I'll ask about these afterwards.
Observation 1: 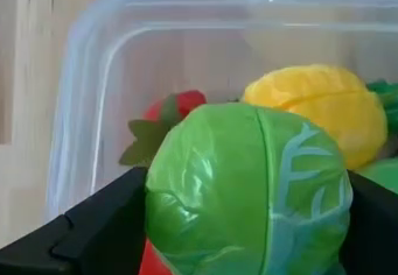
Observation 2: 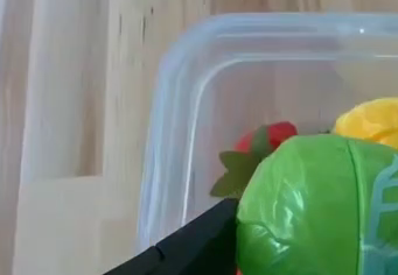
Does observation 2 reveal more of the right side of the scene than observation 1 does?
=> no
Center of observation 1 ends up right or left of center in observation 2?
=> right
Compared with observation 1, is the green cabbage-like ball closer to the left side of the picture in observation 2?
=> no
